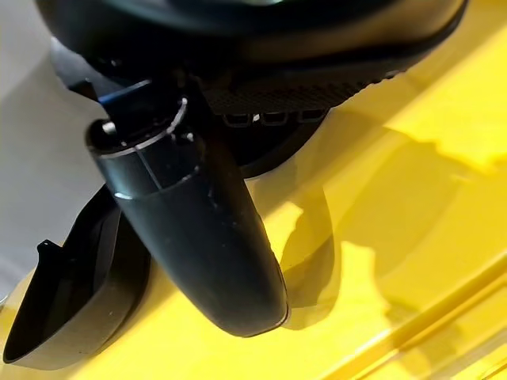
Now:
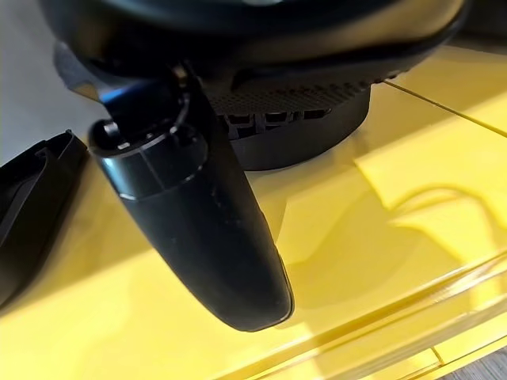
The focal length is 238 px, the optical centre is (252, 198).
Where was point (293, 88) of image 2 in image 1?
on the gripper
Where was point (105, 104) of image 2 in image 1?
on the gripper
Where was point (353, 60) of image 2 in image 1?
on the gripper
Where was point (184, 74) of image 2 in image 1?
on the gripper
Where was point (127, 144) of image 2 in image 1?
on the gripper
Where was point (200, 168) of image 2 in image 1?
on the gripper
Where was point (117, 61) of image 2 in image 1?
on the gripper
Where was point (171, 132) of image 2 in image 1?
on the gripper
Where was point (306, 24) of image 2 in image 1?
on the gripper
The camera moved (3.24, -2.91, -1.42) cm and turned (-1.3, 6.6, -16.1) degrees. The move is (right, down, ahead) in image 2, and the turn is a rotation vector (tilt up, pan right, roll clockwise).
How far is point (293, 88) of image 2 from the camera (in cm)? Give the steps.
Match in image 1: it moves with the camera, so can't triangulate
Estimated depth ≈ 6.6 cm
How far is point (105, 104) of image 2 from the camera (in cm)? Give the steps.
Match in image 1: it moves with the camera, so can't triangulate
Estimated depth ≈ 5.5 cm
